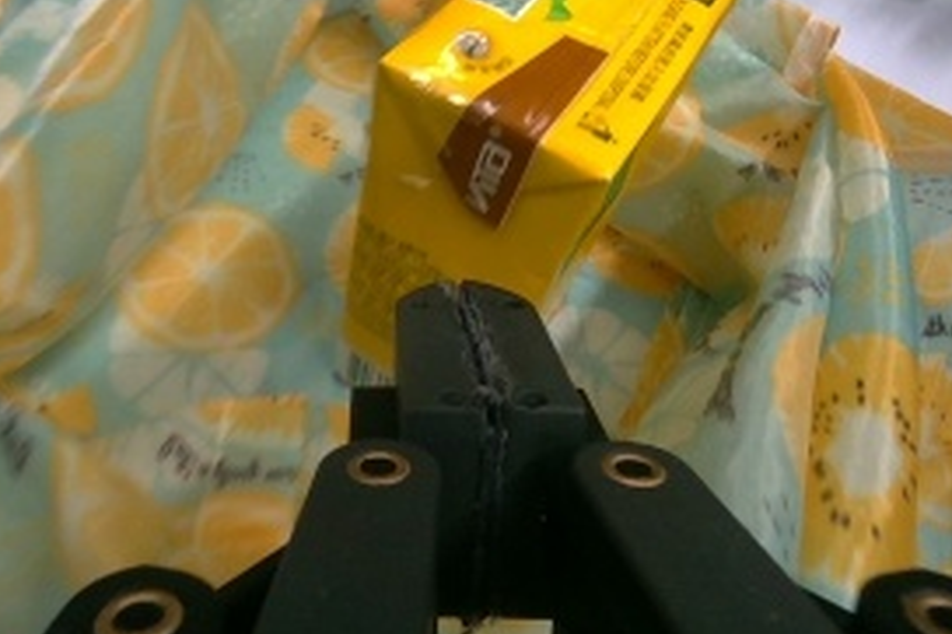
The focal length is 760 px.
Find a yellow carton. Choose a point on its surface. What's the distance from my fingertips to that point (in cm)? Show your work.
Where the fingertips would meet: at (457, 348), depth ≈ 11.4 cm
Yellow carton: at (530, 85), depth ≈ 13.6 cm
Forward = object depth − fingertip depth = 13.6 − 11.4 = 2.2 cm
Right of the fingertips ≈ 1.5 cm
Down from the fingertips ≈ -4.6 cm
Distance = √(forward² + right² + down²) = √(2.2² + 1.5² + (-4.6)²) = 5.3 cm
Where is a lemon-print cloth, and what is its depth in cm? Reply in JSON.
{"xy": [22, 429], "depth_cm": 11.0}
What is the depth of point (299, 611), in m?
0.054
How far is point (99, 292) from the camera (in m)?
0.151
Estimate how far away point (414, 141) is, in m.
0.144
